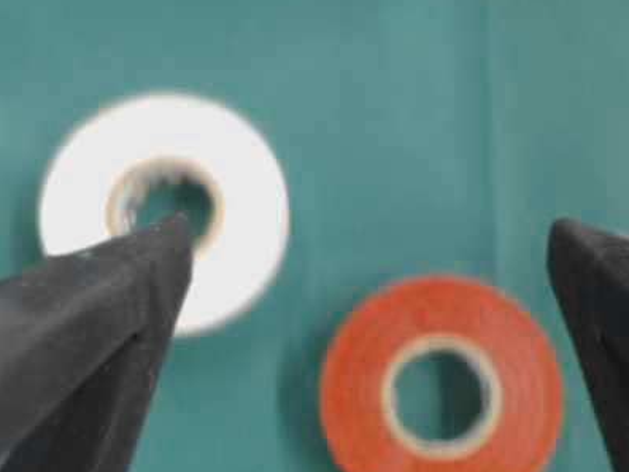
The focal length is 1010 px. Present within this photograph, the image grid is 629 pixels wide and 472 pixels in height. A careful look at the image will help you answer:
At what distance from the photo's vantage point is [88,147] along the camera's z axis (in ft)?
1.081

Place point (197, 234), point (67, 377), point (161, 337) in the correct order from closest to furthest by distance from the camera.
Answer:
point (67, 377), point (161, 337), point (197, 234)

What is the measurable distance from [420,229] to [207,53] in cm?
9.6

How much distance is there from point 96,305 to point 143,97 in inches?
9.29

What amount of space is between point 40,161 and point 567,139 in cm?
18.1

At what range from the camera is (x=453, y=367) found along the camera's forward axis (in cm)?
33.3

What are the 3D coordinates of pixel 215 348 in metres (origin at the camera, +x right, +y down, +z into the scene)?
(-0.032, 0.037, 0.334)

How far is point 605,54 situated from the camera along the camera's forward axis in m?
0.353

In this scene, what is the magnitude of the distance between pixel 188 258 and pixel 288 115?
19.0 cm

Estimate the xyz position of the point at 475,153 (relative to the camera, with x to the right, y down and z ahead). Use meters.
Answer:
(0.056, -0.028, 0.346)

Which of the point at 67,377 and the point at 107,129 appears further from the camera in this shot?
the point at 107,129

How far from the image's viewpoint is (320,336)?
33.5 cm

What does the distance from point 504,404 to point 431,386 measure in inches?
1.14

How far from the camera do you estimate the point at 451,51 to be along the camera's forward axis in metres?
0.353

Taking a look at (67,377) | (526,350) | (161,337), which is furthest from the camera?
(526,350)

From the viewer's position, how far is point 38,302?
0.391 ft

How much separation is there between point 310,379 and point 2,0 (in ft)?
0.559

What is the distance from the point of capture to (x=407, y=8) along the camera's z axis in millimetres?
356

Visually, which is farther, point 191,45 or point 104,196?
point 191,45

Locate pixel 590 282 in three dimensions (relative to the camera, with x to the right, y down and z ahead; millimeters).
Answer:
(40, 7, 145)

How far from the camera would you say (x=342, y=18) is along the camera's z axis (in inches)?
14.00

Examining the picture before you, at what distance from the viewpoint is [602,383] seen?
142 mm

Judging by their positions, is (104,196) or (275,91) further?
(275,91)
